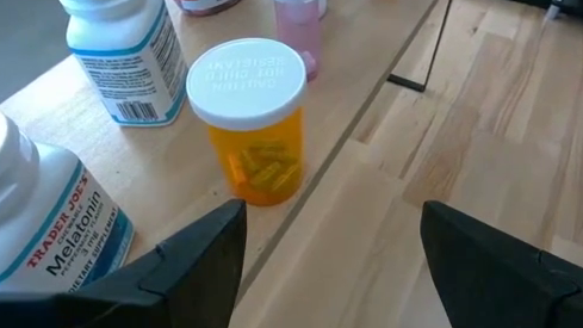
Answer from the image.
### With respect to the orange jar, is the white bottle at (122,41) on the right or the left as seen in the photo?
left

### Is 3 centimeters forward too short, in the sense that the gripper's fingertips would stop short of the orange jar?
yes

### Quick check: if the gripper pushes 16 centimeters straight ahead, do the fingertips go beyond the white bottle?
yes

